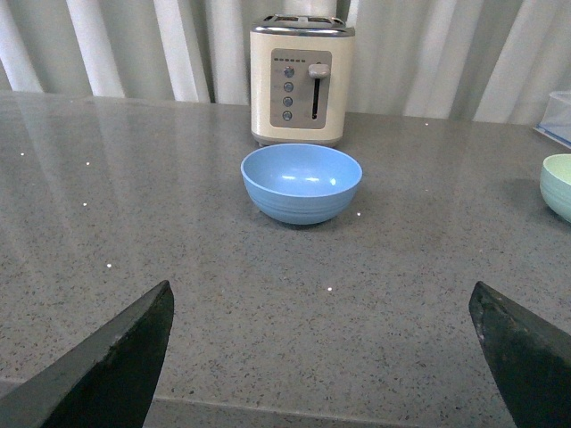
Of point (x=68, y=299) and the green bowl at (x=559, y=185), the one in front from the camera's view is point (x=68, y=299).
